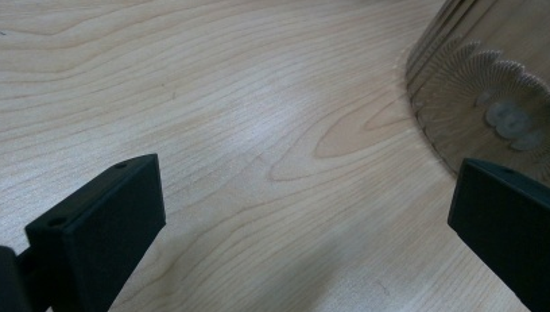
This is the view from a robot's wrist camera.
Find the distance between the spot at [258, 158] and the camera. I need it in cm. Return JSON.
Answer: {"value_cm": 14.0}
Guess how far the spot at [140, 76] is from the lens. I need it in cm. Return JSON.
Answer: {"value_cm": 14.6}
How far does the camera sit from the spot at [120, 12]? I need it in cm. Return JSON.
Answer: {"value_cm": 16.4}
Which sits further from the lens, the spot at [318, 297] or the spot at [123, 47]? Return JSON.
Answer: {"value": "spot at [123, 47]"}
